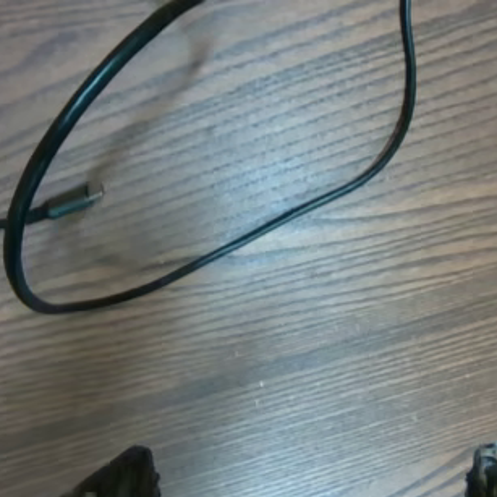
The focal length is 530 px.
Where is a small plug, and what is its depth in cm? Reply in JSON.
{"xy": [78, 199], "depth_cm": 26.4}
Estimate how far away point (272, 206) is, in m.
0.292
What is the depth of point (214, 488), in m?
0.299
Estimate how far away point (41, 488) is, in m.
0.278
